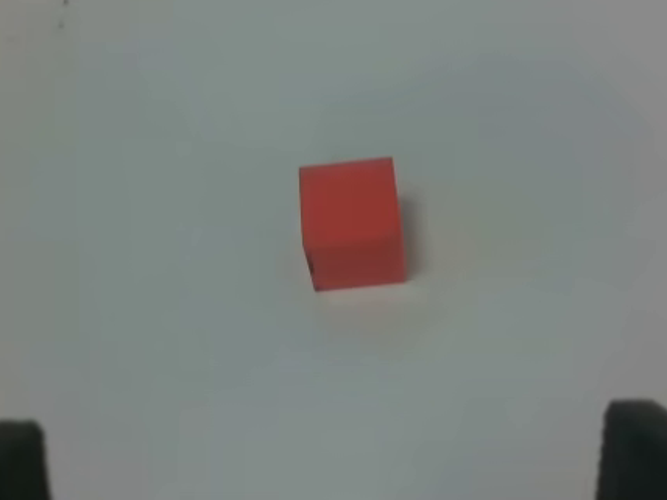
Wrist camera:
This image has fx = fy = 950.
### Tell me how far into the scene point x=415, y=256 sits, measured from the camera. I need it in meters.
0.398 metres

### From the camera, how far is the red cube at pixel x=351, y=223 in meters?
0.364 metres

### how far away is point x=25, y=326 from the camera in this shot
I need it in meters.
0.395 metres

